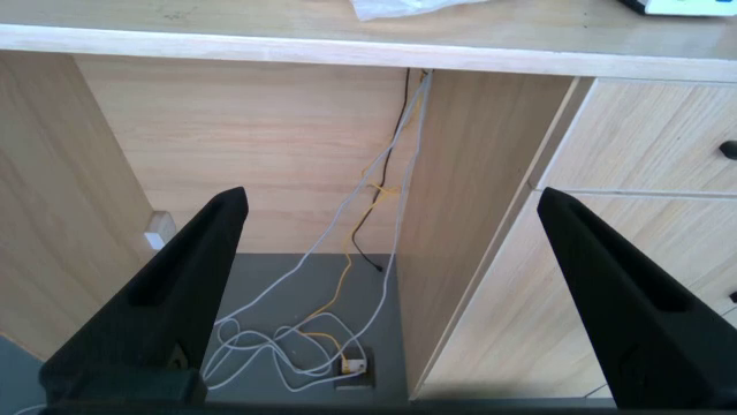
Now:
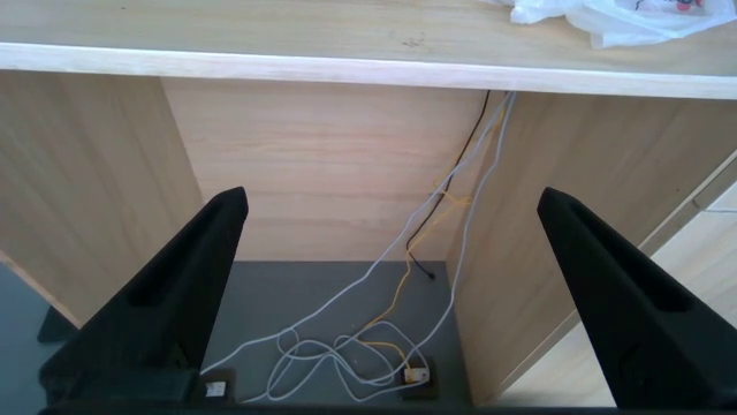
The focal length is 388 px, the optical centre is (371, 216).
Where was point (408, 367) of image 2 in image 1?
[343, 357]
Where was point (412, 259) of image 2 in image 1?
[358, 252]
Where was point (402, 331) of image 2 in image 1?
[343, 322]
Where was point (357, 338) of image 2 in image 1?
[298, 329]
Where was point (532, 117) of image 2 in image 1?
[442, 104]
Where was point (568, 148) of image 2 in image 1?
[462, 134]
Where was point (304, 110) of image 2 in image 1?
[227, 99]
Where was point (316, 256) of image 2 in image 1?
[264, 248]
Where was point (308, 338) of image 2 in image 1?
[248, 328]
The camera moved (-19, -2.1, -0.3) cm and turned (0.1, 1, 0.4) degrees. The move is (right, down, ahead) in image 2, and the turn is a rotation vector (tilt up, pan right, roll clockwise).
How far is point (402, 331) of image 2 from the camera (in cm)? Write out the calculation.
Match in image 1: (343, 322)
Lens distortion: small
Without the rotation = (343, 322) rotated by (-0.1, -1, -0.4) degrees = (337, 323)
Disparity in x = 337 - 402 = -65 px
Pixels from centre = 337 - 371 = -34 px
Depth = (focal length * move right - pixels from centre * move ahead) / disparity = (388 * (-19) - (-34) * (-0.3)) / (-65) = (-7372 - 10.2) / (-65) = -7382.2 / (-65) = 113.6 cm
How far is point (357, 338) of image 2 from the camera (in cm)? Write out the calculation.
Match in image 1: (298, 329)
Lens distortion: small
Without the rotation = (298, 329) rotated by (-0.1, -1, -0.4) degrees = (292, 331)
Disparity in x = 292 - 357 = -65 px
Pixels from centre = 292 - 371 = -79 px
Depth = (focal length * move right - pixels from centre * move ahead) / disparity = (388 * (-19) - (-79) * (-0.3)) / (-65) = (-7372 - 23.7) / (-65) = -7395.7 / (-65) = 113.8 cm
